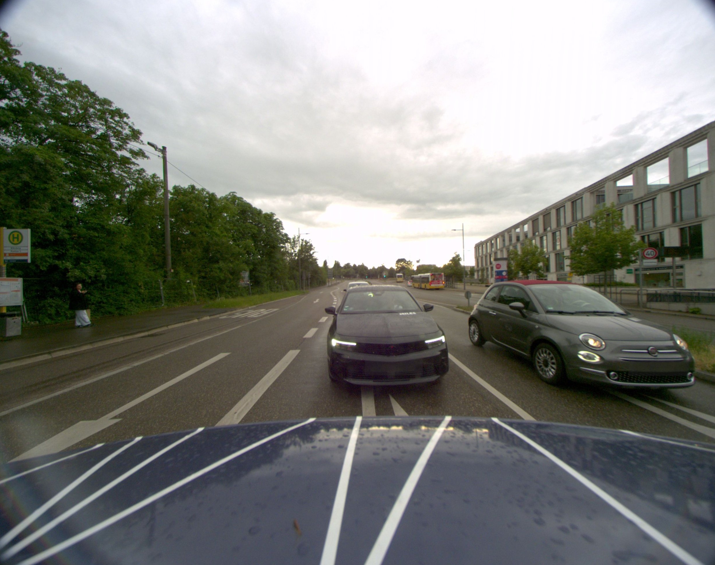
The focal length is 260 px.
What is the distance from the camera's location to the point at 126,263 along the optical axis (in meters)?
14.6

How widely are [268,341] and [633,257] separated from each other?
72.2 feet

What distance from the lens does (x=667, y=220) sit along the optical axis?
1092 inches

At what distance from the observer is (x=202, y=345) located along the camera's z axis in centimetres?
793

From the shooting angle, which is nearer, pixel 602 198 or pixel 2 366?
pixel 2 366

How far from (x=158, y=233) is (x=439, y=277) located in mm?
39279

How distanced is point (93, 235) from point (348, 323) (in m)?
14.0

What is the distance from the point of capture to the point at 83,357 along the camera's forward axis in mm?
7171

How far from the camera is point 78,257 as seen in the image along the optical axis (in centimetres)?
1187

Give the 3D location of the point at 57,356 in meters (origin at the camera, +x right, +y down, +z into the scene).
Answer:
(-7.71, 1.89, 6.84)

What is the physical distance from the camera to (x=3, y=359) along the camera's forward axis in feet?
21.1

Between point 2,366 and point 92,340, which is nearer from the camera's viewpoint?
point 2,366

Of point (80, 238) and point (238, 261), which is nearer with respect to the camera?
point (80, 238)

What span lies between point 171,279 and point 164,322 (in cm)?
894

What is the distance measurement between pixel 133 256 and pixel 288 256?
1553 inches

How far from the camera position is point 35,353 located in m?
6.84

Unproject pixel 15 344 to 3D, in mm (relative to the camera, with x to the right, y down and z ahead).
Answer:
(-10283, 1864, 8016)

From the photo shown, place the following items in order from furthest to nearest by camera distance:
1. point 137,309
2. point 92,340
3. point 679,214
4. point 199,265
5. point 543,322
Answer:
point 679,214 > point 199,265 > point 137,309 > point 92,340 > point 543,322

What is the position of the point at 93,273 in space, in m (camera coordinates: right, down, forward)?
(-12.56, -0.43, 12.69)

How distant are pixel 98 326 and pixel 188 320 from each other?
323cm

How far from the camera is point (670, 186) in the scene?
27387 mm

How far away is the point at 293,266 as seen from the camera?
58.2 m

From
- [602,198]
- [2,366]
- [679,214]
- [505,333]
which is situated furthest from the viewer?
[602,198]
